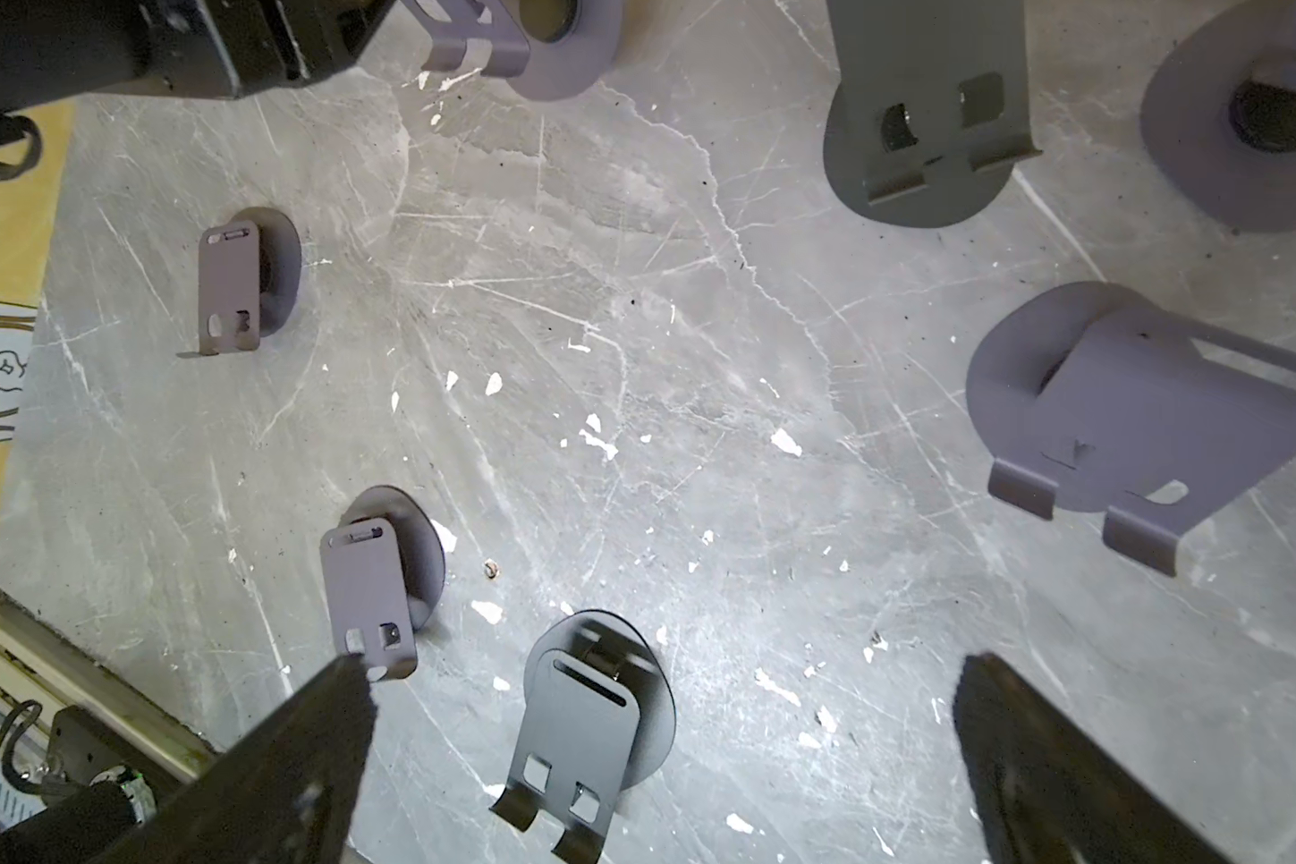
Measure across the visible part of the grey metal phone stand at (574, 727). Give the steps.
True size ≈ 7.4 cm
Opposite edges: (525, 695), (647, 776)
Size in pixels = √((647 - 525)² + (776 - 695)²) = 146 px
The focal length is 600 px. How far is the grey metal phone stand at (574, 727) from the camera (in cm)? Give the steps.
Depth = focal length × true size / size in pixels = 600 × 7.4 / 146 = 30.4 cm
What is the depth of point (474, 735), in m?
0.344
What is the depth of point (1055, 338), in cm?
25.5
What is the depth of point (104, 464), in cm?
46.3
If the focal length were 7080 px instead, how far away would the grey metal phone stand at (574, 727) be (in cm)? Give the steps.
Depth = focal length × true size / size in pixels = 7080 × 7.4 / 146 = 358.8 cm
